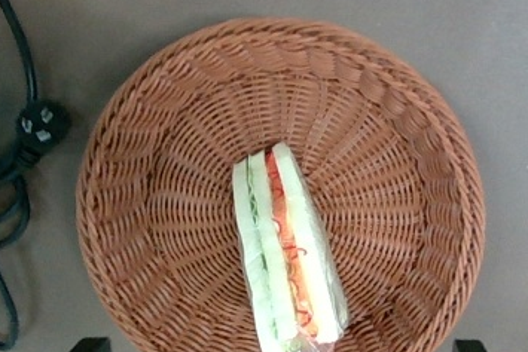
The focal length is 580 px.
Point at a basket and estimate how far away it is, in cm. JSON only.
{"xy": [147, 230], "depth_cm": 46.1}
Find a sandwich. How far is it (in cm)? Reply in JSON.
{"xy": [286, 262], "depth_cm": 37.7}
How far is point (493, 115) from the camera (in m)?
0.439
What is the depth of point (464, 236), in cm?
39.8
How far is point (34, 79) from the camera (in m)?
0.446
